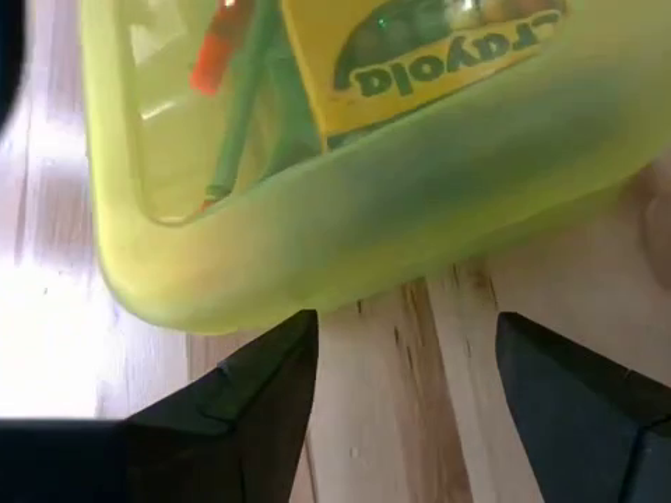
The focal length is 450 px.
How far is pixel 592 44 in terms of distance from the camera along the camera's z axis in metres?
0.080

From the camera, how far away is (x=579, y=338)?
0.362 feet

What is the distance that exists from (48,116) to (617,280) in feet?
0.833

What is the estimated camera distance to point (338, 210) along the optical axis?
0.093 m

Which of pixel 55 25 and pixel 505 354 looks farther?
pixel 55 25

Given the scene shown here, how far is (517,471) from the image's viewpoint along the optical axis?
0.108 m

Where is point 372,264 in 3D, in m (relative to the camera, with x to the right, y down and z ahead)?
(0.008, 0.003, 0.100)

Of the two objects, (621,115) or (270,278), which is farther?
(270,278)

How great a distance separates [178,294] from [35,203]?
15.4 centimetres

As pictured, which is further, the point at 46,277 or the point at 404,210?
the point at 46,277

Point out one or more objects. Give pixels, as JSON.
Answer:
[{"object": "thin greenish pencil", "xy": [239, 113]}, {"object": "crayon box", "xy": [413, 50]}]

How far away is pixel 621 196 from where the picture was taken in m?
0.114

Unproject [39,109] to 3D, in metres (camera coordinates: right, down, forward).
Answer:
(-0.145, -0.070, 0.235)

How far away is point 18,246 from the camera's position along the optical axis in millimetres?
215

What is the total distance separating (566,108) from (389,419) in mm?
91

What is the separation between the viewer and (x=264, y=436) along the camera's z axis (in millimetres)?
69

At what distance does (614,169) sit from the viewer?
0.087m

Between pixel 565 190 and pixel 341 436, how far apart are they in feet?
0.296
